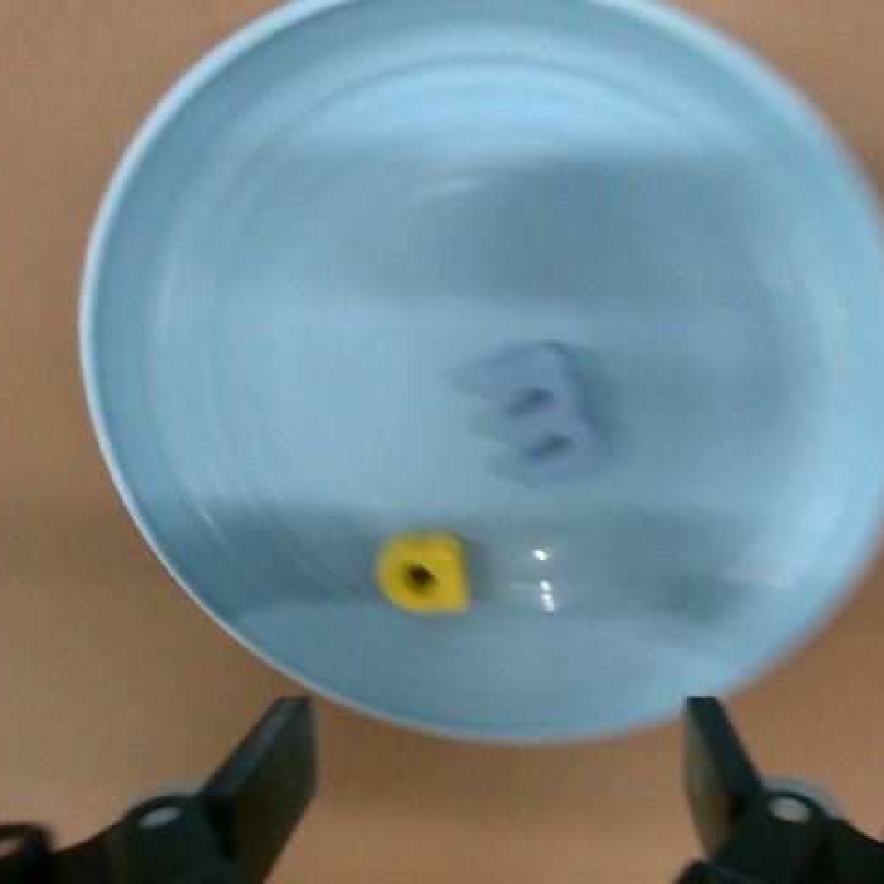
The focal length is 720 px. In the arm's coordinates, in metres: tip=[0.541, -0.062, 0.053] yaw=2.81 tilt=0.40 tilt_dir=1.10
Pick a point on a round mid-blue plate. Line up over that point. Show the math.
Round mid-blue plate: at (395, 210)
Spot straight below the gripper: (519, 577)
Offset right in the picture ≈ -0.026 m
Offset up in the picture ≈ 0.104 m
Picture right, in the arm's axes = (cos(yaw), sin(yaw)) = (cos(2.81), sin(2.81)) = (-0.946, 0.326)
Picture up, in the arm's axes = (-sin(yaw), cos(yaw)) = (-0.326, -0.946)
Move = offset right × picture right + offset up × picture up = -0.026 × (-0.946, 0.326) + 0.104 × (-0.326, -0.946) = (-0.009, -0.107) m
Goal = tip + move = (0.541, -0.062) + (-0.009, -0.107) = (0.532, -0.169) m
Length of the move = √((-0.009)² + (-0.107)²) = 0.107 m
Lined up before the move (within 0.02 m)? 0.107 ≥ 0.02, so no
